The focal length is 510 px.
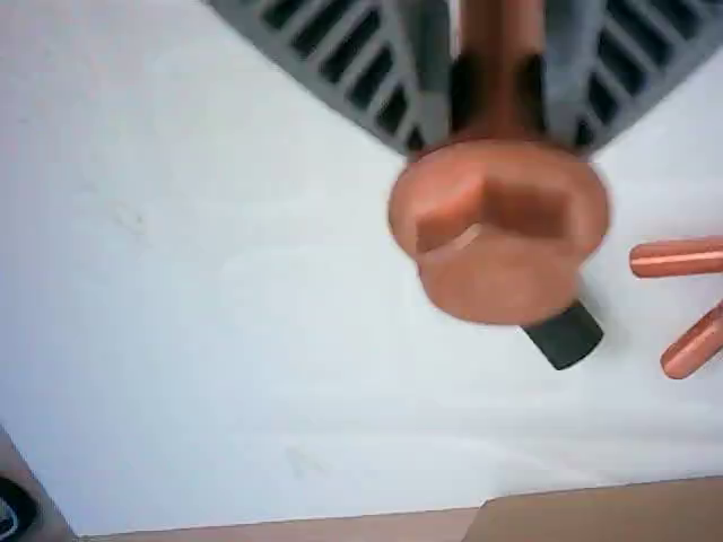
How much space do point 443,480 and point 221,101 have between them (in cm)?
25.6

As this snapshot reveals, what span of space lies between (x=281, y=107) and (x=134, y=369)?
6.44 inches

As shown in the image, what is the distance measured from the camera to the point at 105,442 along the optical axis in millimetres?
255

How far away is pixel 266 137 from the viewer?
0.300 meters

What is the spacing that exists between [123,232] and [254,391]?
11.7cm

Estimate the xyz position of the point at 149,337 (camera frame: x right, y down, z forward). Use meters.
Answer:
(-0.107, 0.039, 0.277)

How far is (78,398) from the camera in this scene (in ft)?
0.845

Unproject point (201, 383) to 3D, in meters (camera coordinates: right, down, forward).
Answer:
(-0.080, 0.064, 0.278)

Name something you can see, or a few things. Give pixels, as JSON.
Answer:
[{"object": "held bolt", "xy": [497, 232]}]

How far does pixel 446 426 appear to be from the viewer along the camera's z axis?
11.95 inches

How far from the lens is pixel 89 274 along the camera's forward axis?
27.8 centimetres

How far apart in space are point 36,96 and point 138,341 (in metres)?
0.153

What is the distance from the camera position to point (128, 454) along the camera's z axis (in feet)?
0.840

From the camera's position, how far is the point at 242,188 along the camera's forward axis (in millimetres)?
304

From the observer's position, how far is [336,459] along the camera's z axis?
0.947ft
